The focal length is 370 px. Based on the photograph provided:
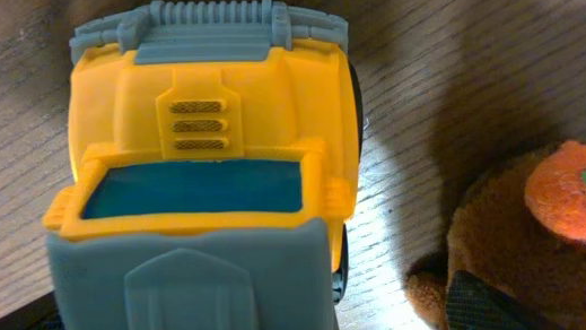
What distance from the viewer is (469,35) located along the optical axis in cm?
10.0

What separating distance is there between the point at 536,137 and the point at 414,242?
5.4cm

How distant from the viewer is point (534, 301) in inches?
3.42

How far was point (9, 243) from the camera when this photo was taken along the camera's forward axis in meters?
0.127

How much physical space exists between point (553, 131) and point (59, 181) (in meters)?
0.159

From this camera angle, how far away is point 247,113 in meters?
0.061

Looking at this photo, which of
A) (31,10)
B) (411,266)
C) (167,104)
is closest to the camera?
(167,104)

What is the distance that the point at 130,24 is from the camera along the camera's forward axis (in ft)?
0.218

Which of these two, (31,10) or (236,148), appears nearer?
(236,148)

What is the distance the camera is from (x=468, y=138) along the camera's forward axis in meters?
0.117

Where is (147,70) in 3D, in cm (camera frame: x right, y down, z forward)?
(-2.4, -1.6, 6.0)

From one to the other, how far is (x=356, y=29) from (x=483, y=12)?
3.4 cm

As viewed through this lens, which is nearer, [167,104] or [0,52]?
[167,104]

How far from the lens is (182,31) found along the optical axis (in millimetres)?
71

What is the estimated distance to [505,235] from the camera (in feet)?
0.319

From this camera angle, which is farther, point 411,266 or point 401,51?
point 411,266

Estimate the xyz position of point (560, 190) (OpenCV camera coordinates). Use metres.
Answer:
(0.056, 0.005, 0.078)

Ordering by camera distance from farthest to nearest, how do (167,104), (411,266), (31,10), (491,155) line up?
(411,266)
(491,155)
(31,10)
(167,104)

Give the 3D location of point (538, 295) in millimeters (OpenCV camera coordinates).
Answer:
(57, 30, 87)

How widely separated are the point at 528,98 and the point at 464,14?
3.5cm

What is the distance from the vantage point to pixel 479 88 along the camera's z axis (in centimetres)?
10.9

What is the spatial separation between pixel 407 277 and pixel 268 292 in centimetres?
11.1

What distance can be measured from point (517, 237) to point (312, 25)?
7.4 centimetres
